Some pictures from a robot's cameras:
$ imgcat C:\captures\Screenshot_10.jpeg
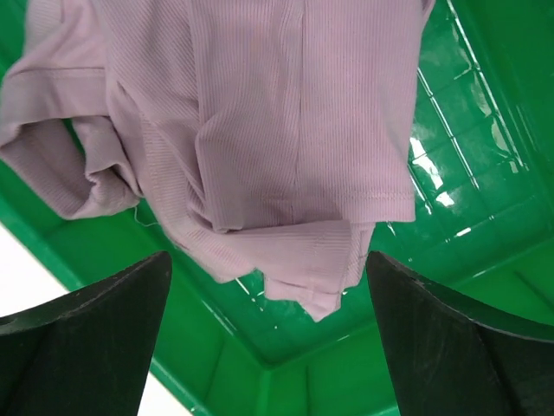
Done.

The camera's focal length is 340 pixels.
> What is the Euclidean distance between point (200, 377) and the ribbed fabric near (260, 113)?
~0.155 m
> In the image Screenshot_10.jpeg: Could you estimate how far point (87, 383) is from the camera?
~0.082 m
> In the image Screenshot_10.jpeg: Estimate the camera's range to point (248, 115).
~0.166 m
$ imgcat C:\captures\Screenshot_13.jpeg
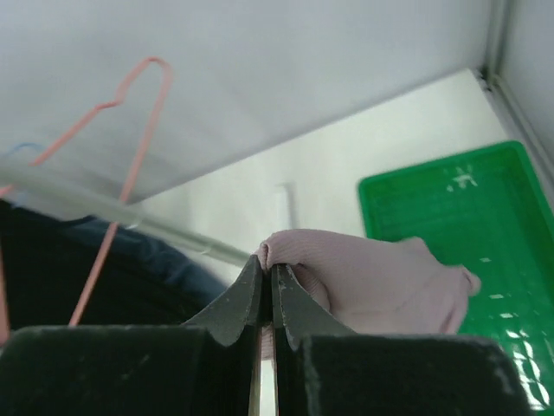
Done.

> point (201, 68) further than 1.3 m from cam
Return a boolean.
False
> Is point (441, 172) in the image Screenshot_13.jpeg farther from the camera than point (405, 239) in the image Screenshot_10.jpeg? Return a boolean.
True
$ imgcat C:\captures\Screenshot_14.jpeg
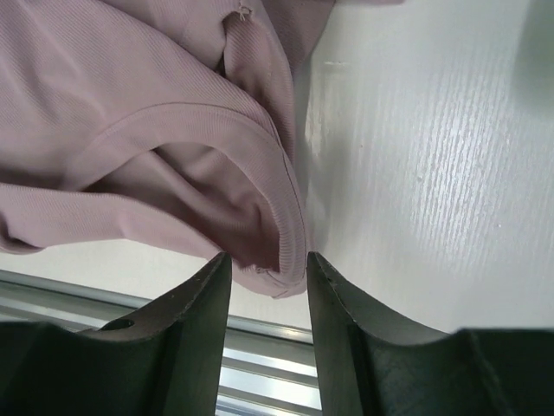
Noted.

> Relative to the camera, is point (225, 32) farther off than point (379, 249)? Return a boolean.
False
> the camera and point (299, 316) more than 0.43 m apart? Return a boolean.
False
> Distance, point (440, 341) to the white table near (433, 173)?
~0.171 m
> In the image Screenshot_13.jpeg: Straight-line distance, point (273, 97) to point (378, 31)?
~0.215 m
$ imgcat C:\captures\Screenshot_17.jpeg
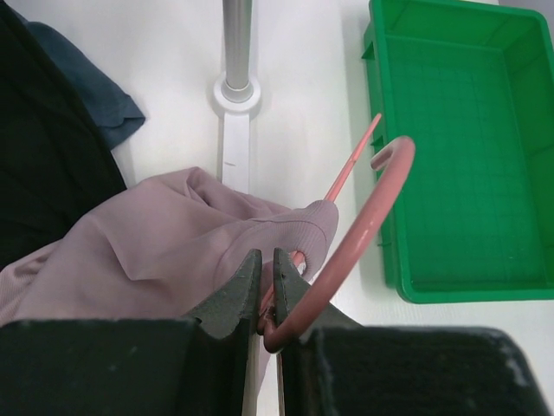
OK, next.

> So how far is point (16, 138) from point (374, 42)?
~0.390 m
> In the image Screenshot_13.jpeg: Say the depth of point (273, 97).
~0.652 m
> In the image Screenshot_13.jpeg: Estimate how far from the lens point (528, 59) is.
~0.527 m
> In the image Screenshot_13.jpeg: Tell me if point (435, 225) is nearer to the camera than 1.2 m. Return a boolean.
True
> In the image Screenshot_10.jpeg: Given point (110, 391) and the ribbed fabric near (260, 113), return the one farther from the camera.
The ribbed fabric near (260, 113)
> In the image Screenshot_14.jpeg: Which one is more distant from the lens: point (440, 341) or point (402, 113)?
Point (402, 113)
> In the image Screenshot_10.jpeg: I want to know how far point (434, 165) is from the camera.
~0.191 m
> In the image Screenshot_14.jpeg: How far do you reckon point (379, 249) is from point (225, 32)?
~0.152 m
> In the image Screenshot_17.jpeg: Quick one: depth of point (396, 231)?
~0.343 m
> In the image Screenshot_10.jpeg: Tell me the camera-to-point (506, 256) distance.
~0.207 m
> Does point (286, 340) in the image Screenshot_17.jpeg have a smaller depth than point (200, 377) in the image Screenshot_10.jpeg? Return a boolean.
True
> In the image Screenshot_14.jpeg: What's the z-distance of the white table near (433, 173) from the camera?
~0.191 m
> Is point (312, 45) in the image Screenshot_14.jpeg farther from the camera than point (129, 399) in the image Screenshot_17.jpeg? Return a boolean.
True
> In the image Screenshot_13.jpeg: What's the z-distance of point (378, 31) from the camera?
~0.550 m
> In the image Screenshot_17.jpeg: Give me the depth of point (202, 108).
~0.402 m
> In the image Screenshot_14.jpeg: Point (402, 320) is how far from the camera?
~0.078 m
